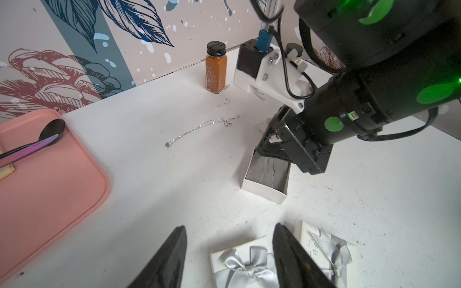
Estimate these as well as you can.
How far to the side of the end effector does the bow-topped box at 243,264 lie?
Right 16 millimeters
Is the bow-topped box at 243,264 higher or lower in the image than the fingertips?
Lower
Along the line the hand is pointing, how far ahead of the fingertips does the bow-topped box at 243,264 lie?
Approx. 46 millimeters
